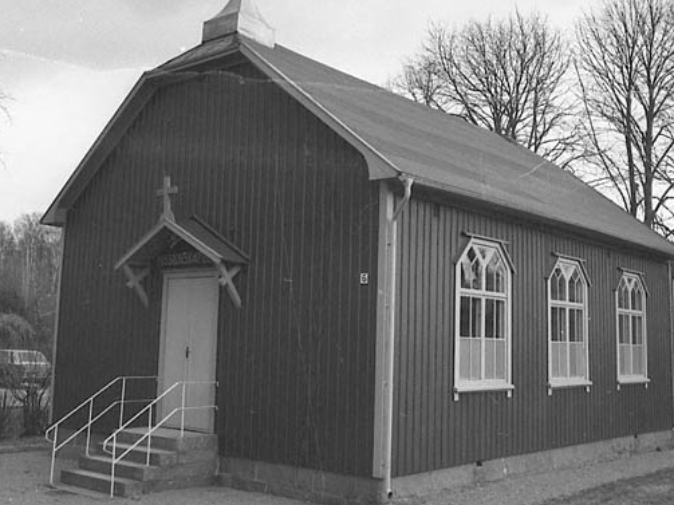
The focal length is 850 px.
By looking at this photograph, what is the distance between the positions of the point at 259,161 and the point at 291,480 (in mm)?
4066

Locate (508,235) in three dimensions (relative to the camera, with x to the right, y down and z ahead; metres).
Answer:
(2.41, -0.25, 11.96)

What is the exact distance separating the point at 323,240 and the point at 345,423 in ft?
7.14

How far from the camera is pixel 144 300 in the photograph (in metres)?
12.3

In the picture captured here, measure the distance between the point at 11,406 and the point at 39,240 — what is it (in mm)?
45793

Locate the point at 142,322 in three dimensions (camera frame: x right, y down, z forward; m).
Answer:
(-2.80, 1.00, 12.43)

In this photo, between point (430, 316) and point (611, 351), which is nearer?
point (430, 316)

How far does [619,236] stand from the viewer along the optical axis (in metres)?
14.8

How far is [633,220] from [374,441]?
11.1 m

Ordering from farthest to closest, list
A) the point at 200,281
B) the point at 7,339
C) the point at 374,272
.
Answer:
the point at 7,339 > the point at 200,281 > the point at 374,272

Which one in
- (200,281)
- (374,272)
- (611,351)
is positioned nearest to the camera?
(374,272)

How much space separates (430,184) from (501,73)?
23508 millimetres

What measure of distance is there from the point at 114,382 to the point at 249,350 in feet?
8.74

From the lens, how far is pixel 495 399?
37.6ft

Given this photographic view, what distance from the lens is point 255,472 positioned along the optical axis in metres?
10.5

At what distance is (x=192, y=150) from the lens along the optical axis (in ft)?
40.0

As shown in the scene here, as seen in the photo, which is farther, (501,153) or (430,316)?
(501,153)

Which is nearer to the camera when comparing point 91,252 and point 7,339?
point 91,252

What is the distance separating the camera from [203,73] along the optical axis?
12062mm

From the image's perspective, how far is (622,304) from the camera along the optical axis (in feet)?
51.2

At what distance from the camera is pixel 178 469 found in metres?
10.4

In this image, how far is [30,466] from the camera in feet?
39.8

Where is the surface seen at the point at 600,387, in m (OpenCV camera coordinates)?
(4.46, 2.29, 14.45)
